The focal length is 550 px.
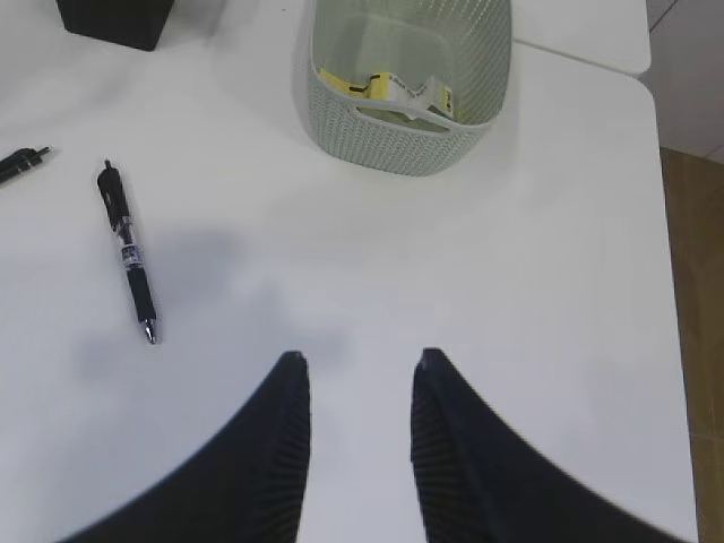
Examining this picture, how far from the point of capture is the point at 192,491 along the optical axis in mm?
69

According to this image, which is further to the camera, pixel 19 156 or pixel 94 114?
pixel 94 114

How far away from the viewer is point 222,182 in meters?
0.437

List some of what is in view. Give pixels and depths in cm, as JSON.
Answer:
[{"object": "basket", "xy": [408, 136], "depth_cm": 40.5}]

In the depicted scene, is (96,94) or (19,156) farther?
(96,94)

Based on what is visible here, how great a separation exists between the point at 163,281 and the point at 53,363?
84 mm

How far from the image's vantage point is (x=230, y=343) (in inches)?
15.14

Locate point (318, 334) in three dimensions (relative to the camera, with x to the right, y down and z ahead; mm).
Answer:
(-33, 60, 400)

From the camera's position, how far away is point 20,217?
1.292 feet

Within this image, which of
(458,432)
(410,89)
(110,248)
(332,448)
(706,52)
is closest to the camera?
(458,432)

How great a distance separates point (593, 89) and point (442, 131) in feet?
0.838

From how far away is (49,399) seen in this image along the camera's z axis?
348 mm

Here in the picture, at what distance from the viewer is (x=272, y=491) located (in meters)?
0.074

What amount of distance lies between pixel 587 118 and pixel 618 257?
0.150 meters

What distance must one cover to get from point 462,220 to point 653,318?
0.178 meters

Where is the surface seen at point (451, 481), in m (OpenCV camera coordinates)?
(0.013, 0.034, 0.083)

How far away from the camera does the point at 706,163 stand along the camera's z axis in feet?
5.195

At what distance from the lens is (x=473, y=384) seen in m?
0.408
